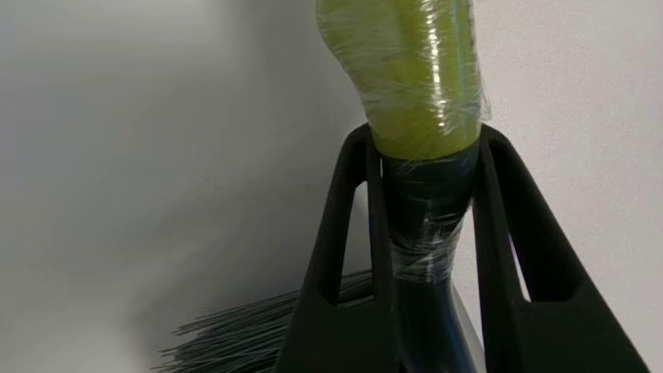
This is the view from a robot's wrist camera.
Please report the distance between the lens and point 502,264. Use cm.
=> roughly 8.4 cm
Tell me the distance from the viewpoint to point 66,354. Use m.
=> roughly 0.155 m
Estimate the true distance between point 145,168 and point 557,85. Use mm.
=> roughly 122 mm
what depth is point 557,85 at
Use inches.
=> roughly 6.1 in
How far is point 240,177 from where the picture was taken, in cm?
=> roughly 14.9 cm
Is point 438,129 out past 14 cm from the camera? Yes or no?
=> no
